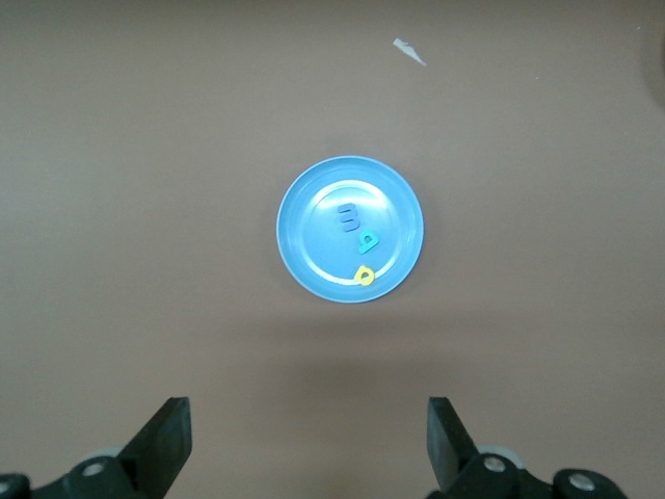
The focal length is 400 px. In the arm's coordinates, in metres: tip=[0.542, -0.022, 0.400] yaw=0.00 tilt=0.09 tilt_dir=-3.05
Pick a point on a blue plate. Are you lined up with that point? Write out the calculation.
Blue plate: pixel (349, 217)
Where the gripper would land: (355, 270)
Error right in the picture ~ -0.008 m
Error up in the picture ~ 0.073 m
Picture right, in the arm's axes = (cos(yaw), sin(yaw)) = (cos(0.00), sin(0.00)) = (1.000, 0.000)
Picture up, in the arm's axes = (-sin(yaw), cos(yaw)) = (0.000, 1.000)
Move = error right * picture right + error up * picture up = -0.008 * (1.000, 0.000) + 0.073 * (0.000, 1.000) = (-0.008, 0.073) m
Goal = tip + move = (0.542, -0.022) + (-0.008, 0.073) = (0.534, 0.051) m
Length of the move = sqrt((-0.008)**2 + 0.073**2) = 0.073 m
Lined up (within 0.02 m)? 0.073 >= 0.02, so no
